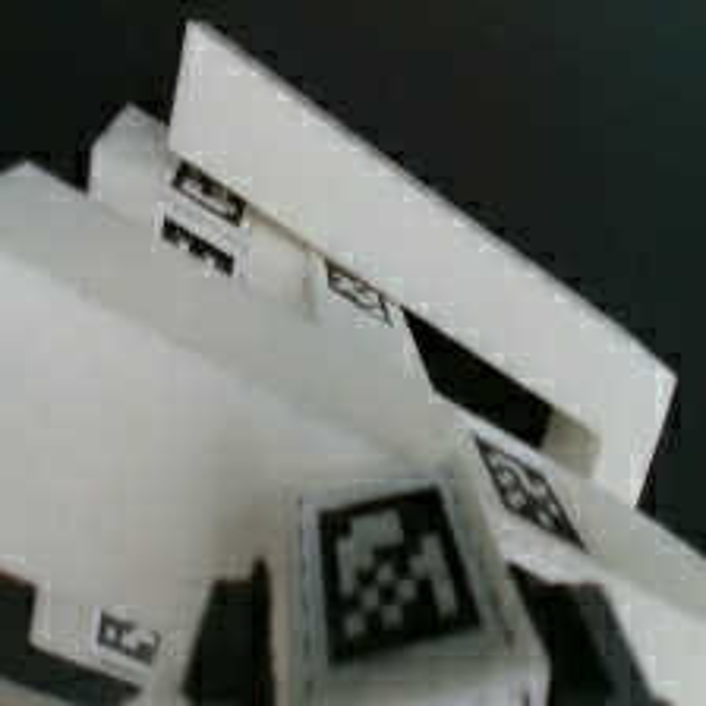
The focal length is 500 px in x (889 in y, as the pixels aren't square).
Prompt: Is the spot at pixel (455, 442) or is the spot at pixel (64, 628) the farther one from the camera?
a: the spot at pixel (64, 628) b: the spot at pixel (455, 442)
Response: a

Prompt: From this vantage point, how far off is the spot at pixel (657, 666)?
a: 104 millimetres b: 207 millimetres
Response: a

Prompt: From the camera, how far is the spot at pixel (206, 193)?
a: 146 millimetres b: 81 millimetres c: 260 millimetres d: 46 millimetres
Response: a

Prompt: please estimate depth for the spot at pixel (663, 379)
a: 84 millimetres b: 332 millimetres c: 167 millimetres
Response: c

